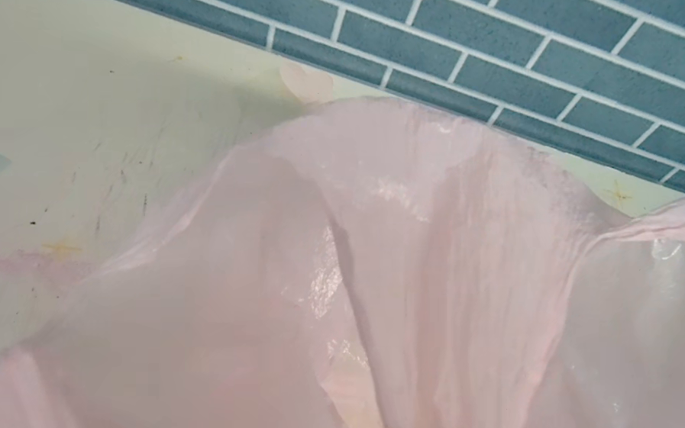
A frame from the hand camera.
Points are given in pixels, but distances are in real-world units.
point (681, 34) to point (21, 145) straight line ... 55.7 cm
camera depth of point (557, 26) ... 48.4 cm
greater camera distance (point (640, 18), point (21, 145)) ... point (640, 18)
